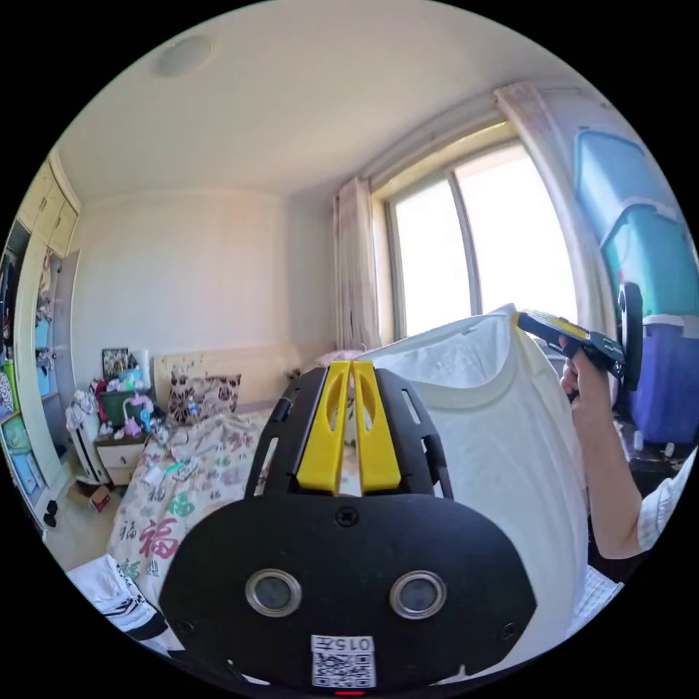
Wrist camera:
For this image, determine the depth of the point at (227,362).
Close to 2.08 meters.
How far does the point at (430,242) lie from the point of view of this shot?
Around 1.85 meters.
the depth at the point at (334,237)?
Its depth is about 2.55 meters.
Please compare the point at (512,235) and the point at (282,360) and say which is nearer to the camera.
It's the point at (512,235).
how far away is the point at (383,233) from the camera in this shot
About 2.24 meters from the camera.
